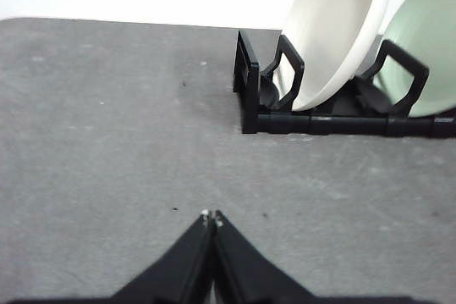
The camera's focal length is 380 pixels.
Are my finger tips less than 30 cm off from the rack near (359, 109)? Answer yes or no.

no

